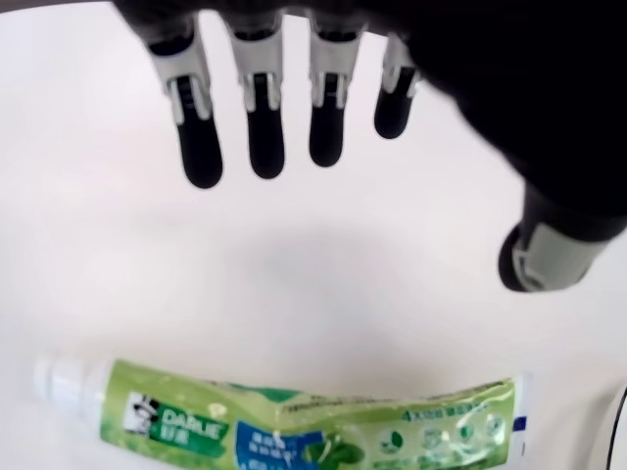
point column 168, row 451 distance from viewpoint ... 90 millimeters
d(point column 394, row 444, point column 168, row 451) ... 63 millimeters
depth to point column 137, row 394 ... 94 millimeters
